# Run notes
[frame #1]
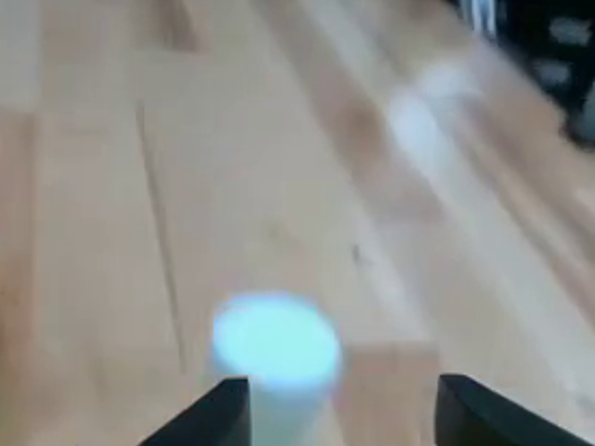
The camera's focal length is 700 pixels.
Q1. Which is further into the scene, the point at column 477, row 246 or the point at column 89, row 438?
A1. the point at column 477, row 246

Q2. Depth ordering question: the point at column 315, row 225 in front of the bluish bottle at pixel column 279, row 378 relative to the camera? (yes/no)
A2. no

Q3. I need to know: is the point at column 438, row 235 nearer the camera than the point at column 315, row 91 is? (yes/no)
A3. yes

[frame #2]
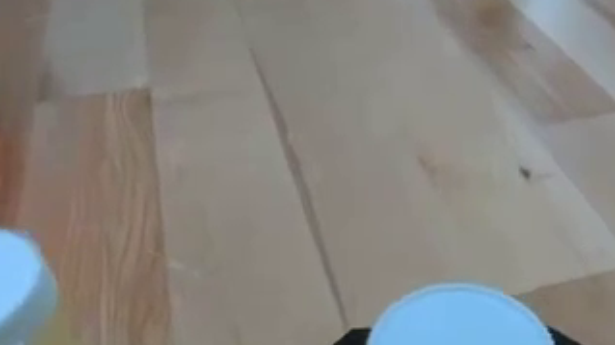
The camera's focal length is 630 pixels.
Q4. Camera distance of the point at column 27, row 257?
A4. around 0.107 m

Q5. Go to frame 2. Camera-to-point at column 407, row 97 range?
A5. around 0.253 m

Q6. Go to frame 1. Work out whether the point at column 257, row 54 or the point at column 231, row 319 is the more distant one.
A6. the point at column 257, row 54

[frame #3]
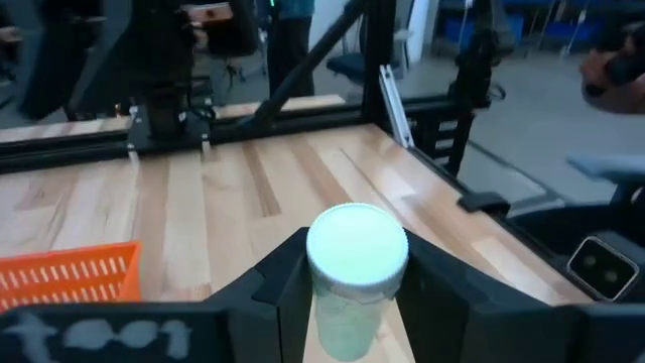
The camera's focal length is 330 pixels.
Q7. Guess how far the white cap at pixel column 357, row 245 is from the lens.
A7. around 0.085 m

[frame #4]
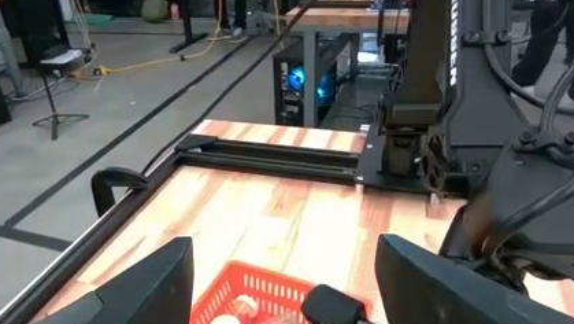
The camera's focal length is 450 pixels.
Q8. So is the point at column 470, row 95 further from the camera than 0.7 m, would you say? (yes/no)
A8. no

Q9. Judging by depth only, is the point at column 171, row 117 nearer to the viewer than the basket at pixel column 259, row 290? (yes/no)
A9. no

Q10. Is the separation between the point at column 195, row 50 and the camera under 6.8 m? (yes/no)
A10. yes

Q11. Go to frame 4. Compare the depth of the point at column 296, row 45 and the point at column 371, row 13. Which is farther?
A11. the point at column 296, row 45

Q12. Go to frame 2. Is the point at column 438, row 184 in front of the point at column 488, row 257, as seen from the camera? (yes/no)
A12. no

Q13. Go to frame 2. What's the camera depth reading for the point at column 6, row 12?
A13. around 0.335 m

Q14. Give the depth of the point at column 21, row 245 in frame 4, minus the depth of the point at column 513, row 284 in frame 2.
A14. 1.716 m

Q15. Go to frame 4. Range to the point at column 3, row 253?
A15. around 1.841 m

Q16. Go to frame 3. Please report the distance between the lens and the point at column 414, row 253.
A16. around 0.083 m

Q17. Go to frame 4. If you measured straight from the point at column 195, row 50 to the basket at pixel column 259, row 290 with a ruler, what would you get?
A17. around 4.384 m

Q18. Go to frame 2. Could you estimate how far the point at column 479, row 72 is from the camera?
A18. around 0.264 m

